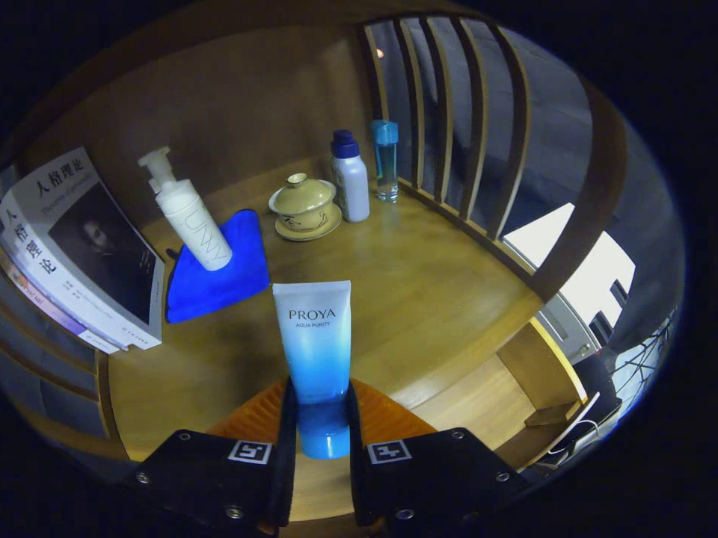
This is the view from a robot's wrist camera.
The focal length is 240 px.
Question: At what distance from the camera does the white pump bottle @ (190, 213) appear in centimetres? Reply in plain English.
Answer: The distance between the lens and the white pump bottle @ (190, 213) is 19.5 cm.

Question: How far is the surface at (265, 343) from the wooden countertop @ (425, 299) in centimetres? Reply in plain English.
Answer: The Euclidean distance from the surface at (265, 343) to the wooden countertop @ (425, 299) measures 16.6 cm.

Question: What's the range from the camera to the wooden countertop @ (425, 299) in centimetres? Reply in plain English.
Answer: From the viewpoint of this photo, the wooden countertop @ (425, 299) is 24.1 cm away.

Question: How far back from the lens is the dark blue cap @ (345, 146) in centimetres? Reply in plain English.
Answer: The z-distance from the camera to the dark blue cap @ (345, 146) is 24.1 cm.

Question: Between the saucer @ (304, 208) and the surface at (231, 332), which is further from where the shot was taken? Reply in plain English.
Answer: Of the surface at (231, 332) and the saucer @ (304, 208), the one with the larger depth is the saucer @ (304, 208).

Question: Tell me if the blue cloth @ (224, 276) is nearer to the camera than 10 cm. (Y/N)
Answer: N.

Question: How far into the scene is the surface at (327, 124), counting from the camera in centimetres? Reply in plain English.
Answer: In camera coordinates, the surface at (327, 124) has a depth of 29.6 cm.

